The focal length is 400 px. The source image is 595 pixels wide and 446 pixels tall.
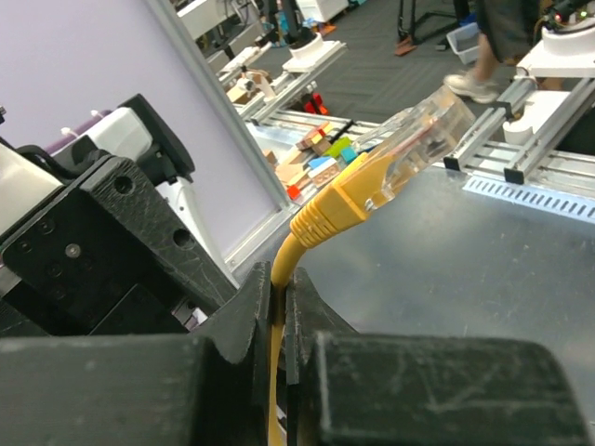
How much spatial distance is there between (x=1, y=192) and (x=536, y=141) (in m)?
0.740

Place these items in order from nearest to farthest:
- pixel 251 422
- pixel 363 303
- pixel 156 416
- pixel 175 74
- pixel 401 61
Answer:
pixel 156 416 < pixel 251 422 < pixel 363 303 < pixel 175 74 < pixel 401 61

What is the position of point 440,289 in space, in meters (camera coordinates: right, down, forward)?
(0.202, 0.094, 0.574)

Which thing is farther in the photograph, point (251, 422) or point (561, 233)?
point (561, 233)

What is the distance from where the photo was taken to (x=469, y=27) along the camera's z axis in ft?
8.993

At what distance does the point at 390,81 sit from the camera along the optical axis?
292.8 centimetres

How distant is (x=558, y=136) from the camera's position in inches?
26.84

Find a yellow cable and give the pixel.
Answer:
[310, 223]

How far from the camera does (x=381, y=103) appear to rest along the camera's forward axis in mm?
2754

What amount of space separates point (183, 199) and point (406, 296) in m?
0.344

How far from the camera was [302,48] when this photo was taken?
4.357 feet

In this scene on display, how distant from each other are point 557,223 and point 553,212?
0.022 metres

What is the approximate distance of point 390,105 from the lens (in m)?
2.677

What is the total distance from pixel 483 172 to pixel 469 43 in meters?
2.521

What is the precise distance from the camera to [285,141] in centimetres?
110.6

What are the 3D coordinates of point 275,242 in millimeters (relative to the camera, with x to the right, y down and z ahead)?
(-45, 39, 815)

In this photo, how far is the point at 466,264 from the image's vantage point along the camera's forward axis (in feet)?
1.920

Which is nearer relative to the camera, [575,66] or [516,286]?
[516,286]
